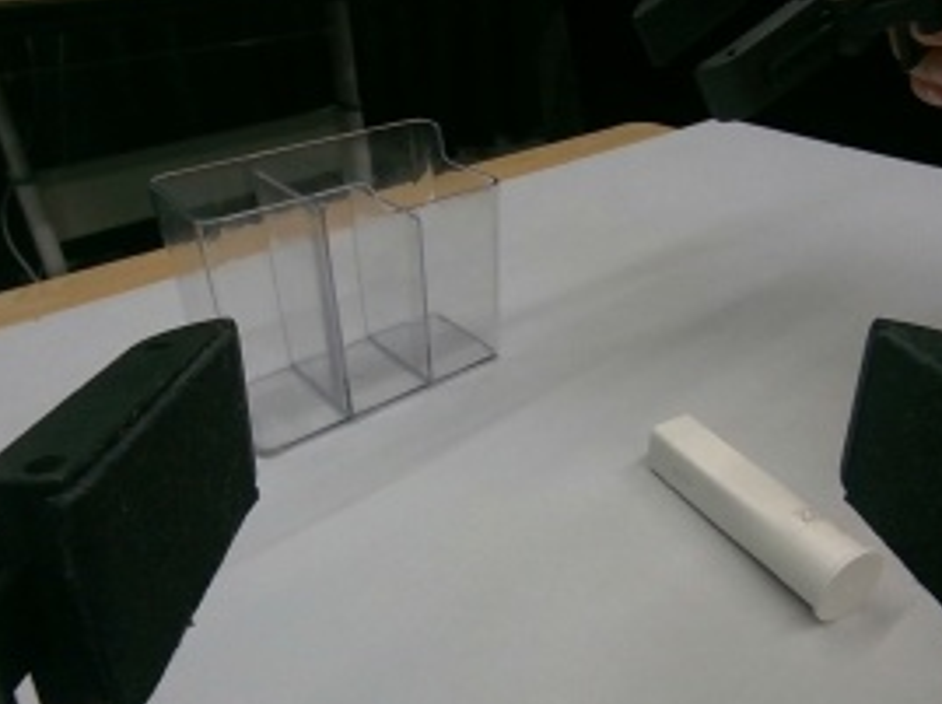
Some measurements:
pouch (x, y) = no pouch visible
longest side of the tube = 9 centimeters
